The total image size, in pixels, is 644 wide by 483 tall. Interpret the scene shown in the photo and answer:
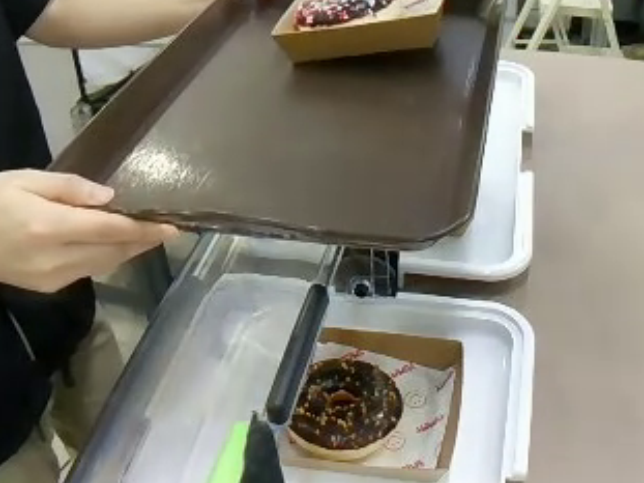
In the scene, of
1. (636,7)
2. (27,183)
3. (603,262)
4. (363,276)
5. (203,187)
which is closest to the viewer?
(27,183)

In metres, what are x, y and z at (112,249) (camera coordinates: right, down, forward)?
(-0.129, 0.006, 0.451)

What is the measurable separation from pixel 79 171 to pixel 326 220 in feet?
0.619

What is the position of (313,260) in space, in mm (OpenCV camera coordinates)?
(-8, 18, 720)

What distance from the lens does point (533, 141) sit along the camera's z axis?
0.894m

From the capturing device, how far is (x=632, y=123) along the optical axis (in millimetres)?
923

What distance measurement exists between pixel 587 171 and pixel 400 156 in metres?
0.424

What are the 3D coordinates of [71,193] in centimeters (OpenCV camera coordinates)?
(-15.8, -2.8, 45.6)

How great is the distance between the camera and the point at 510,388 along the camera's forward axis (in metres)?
0.582

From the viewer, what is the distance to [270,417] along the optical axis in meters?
0.364

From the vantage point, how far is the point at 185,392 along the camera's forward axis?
619 mm

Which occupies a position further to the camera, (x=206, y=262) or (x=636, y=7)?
(x=636, y=7)

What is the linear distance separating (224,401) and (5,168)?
0.957ft

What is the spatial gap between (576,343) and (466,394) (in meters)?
0.121

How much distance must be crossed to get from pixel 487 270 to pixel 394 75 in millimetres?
207

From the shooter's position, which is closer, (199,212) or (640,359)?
(199,212)

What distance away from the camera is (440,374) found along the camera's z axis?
620 millimetres

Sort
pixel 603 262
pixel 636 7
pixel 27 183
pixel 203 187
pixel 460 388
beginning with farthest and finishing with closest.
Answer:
pixel 636 7 > pixel 603 262 > pixel 460 388 > pixel 203 187 > pixel 27 183

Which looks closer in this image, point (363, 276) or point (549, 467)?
point (549, 467)

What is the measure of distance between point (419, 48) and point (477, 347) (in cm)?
26.1

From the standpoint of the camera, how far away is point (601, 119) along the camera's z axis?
93.3 cm

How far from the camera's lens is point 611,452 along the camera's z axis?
55.0 centimetres

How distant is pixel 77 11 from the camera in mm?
755
